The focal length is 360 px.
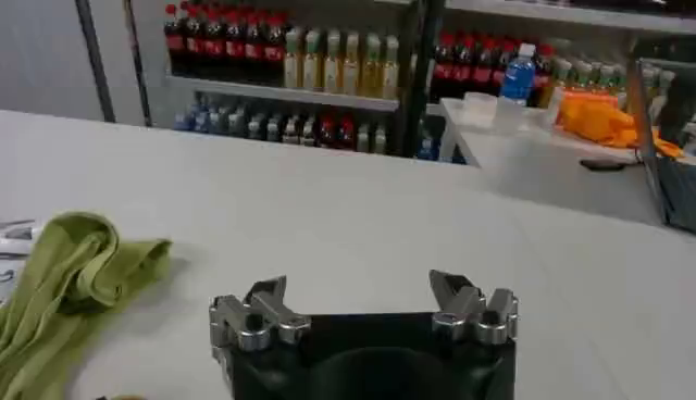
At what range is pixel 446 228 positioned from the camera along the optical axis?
477 mm

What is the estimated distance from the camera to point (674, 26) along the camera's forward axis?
117.5cm

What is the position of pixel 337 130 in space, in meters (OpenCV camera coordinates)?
(-0.058, -0.301, 1.433)

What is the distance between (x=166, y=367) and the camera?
10.49 inches

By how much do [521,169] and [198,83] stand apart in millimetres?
1165

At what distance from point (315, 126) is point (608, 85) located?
1.10 metres

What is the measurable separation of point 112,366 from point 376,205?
348mm

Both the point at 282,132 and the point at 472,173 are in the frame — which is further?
the point at 282,132

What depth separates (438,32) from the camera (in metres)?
1.12

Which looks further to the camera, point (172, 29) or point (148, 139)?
point (172, 29)

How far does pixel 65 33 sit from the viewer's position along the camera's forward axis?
1.83 metres

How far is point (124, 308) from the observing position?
311 millimetres

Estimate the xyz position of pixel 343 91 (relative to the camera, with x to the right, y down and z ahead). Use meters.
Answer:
(-0.033, -0.424, 1.329)

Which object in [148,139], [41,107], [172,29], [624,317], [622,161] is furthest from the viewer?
[41,107]

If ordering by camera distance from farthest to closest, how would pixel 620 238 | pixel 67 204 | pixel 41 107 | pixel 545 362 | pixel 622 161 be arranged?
pixel 41 107 → pixel 622 161 → pixel 620 238 → pixel 67 204 → pixel 545 362

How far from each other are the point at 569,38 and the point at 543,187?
1178 millimetres

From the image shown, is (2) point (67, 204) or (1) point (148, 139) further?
(1) point (148, 139)

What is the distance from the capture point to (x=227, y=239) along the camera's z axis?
41.2 centimetres

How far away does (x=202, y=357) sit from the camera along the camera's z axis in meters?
0.28

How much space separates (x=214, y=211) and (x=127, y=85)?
1927 mm

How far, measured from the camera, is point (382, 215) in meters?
0.49

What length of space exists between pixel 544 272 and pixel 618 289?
0.260 ft

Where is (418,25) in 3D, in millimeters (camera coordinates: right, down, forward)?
(204, -559, 1107)
